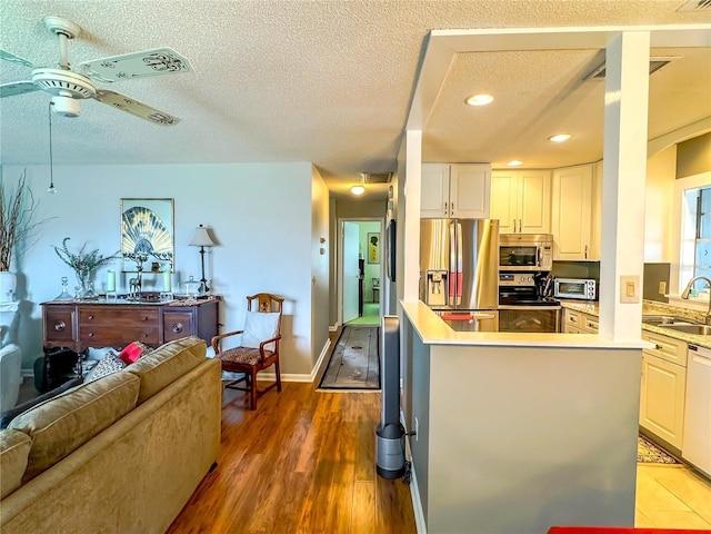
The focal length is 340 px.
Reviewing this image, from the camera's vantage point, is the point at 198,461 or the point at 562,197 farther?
the point at 562,197

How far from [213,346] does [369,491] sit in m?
1.89

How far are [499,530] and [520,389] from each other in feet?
2.01

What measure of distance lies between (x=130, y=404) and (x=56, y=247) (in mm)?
3475

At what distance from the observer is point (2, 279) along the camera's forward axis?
3.48 meters

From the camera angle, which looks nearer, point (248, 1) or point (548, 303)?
point (248, 1)

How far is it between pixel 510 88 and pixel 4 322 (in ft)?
16.5

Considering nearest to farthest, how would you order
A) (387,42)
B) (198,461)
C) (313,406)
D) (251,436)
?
(387,42)
(198,461)
(251,436)
(313,406)

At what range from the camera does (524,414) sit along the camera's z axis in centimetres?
145

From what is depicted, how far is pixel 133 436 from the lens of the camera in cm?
137

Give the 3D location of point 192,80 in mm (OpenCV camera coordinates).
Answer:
(-922, -1054, 1923)

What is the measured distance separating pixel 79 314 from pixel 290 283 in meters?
2.01

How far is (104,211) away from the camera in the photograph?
3.82 m

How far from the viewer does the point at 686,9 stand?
135 centimetres

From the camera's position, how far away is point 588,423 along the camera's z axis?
143 centimetres

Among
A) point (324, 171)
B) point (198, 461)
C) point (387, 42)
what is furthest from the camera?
point (324, 171)

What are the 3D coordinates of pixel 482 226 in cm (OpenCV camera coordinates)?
(126, -40, 337)

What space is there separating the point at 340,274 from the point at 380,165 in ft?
9.93

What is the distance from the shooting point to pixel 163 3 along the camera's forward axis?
1.32m

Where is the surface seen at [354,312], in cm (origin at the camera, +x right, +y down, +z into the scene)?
(-1, 98, 739)

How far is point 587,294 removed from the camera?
3.58m

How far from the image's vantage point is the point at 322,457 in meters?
2.34

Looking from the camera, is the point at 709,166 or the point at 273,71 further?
the point at 709,166
